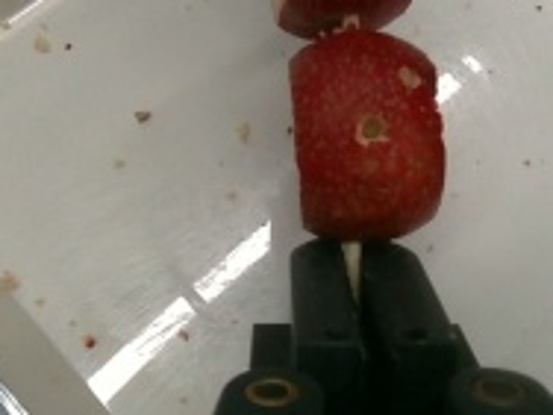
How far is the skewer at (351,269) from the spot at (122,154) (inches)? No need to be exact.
Approximately 2in.

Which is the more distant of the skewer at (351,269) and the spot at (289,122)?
The more distant is the spot at (289,122).

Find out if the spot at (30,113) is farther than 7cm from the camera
Yes.

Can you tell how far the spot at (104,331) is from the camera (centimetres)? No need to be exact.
I'd say 11cm.

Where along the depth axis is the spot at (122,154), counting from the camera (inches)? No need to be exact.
The spot at (122,154) sits about 5in away.

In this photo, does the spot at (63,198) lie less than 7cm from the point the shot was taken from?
No.

